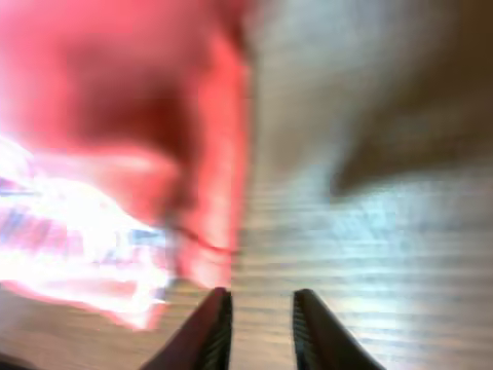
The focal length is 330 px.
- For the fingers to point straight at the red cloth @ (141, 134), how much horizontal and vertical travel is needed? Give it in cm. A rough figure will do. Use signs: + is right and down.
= [-4, -4]
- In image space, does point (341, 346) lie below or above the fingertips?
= Below
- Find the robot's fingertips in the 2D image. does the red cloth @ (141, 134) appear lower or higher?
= Higher
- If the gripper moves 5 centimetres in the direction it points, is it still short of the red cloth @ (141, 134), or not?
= No
